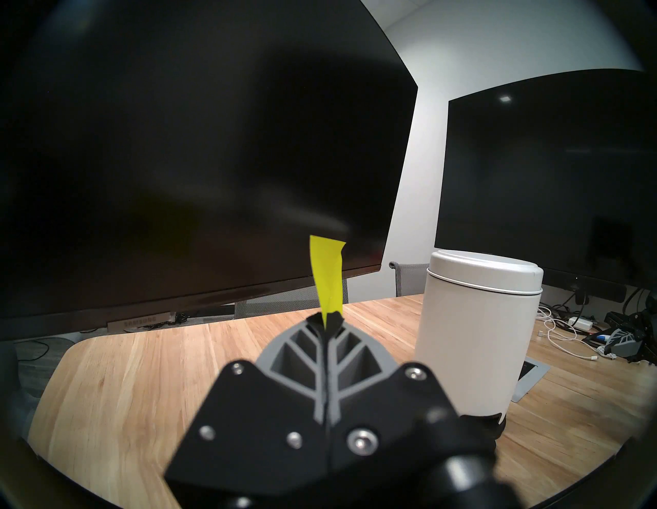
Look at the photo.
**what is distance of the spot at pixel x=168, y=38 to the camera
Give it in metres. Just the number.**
0.123

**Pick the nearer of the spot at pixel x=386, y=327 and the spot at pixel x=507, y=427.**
spot at pixel x=507, y=427

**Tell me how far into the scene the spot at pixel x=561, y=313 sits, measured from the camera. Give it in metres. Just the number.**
0.965

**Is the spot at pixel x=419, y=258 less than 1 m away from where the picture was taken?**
no

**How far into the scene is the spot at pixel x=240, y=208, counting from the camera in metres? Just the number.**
0.206

